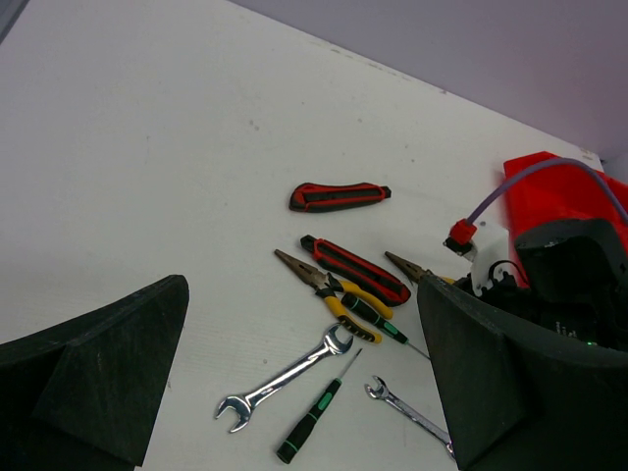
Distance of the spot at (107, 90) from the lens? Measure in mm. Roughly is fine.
463 millimetres, roughly.
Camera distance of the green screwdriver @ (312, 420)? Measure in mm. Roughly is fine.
I'd say 387 millimetres.
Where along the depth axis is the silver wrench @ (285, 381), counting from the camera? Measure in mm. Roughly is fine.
Roughly 400 millimetres.
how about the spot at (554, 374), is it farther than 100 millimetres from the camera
no
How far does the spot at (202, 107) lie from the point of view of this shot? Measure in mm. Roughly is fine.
506 millimetres.
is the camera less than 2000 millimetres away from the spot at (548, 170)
yes
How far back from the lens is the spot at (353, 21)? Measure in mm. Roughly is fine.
The depth is 635 millimetres.
